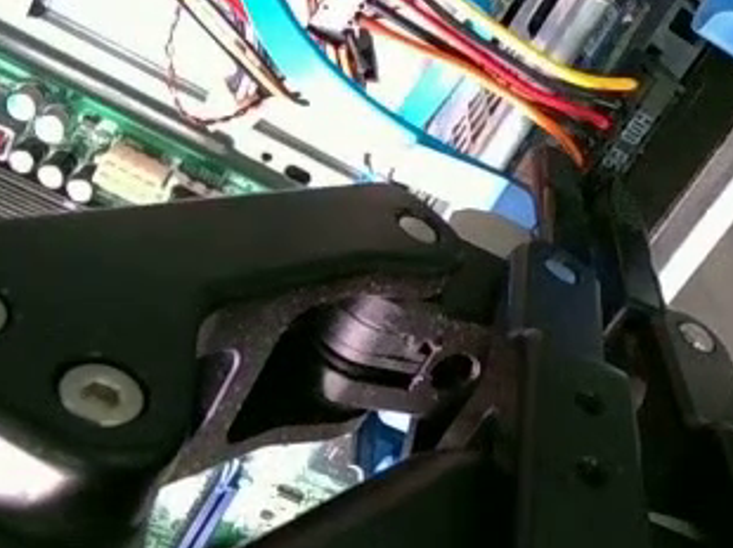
Operator: What is the depth separation between the surface at <195, 261> and the surface at <270, 74>, the farther of the two?
A) 139 mm
B) 95 mm
Robot: A
Operator: What's the z-distance of the surface at <563, 253> from the camera?
A) 73 mm
B) 122 mm
C) 43 mm
Robot: B
Operator: What's the straight distance from the surface at <195, 261> over to the surface at <637, 69>?
A) 33 mm
B) 54 mm
C) 20 mm
D) 88 mm
Robot: D
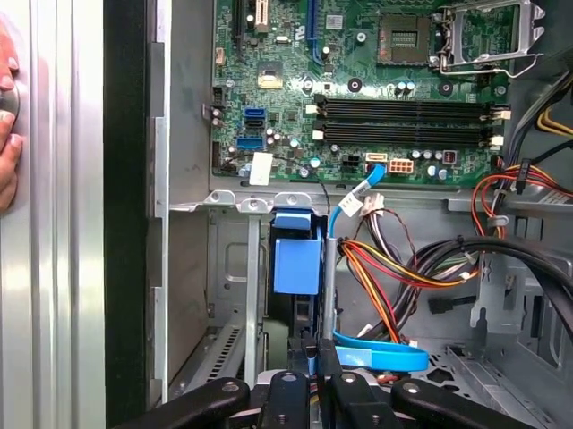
Operator: What's the z-distance of the surface at <298, 158> from the camera?
A) 2575 mm
B) 302 mm
C) 617 mm
D) 1261 mm
Robot: B
Operator: What's the straight distance from the surface at <21, 272> over to the surface at <362, 218>?
A) 177 mm
B) 620 mm
C) 95 mm
D) 331 mm
Robot: D
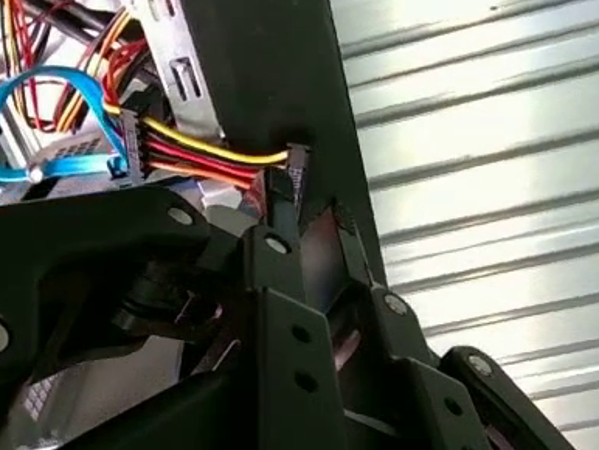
Operator: What's the z-distance of the surface at <38, 425> from the camera?
A) 266 mm
B) 806 mm
C) 153 mm
D) 463 mm
Robot: A
Operator: What's the straight distance from the surface at <289, 357> over to the surface at <520, 433>?
A) 49 mm
B) 107 mm
Robot: A
